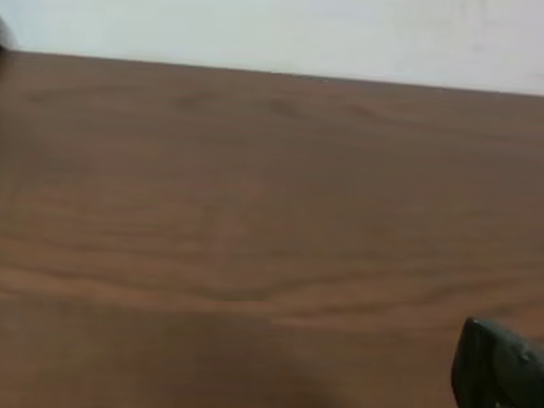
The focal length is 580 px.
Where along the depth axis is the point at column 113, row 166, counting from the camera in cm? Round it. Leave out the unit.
42

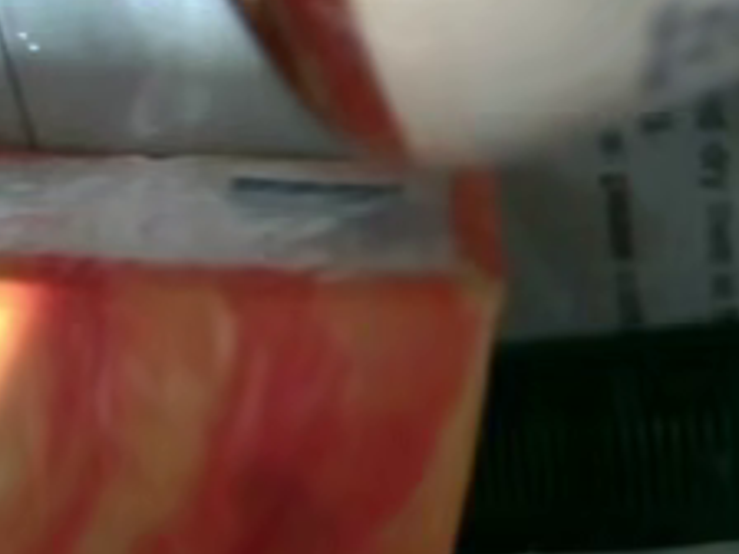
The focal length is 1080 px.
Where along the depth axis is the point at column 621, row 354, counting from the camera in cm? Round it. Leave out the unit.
9

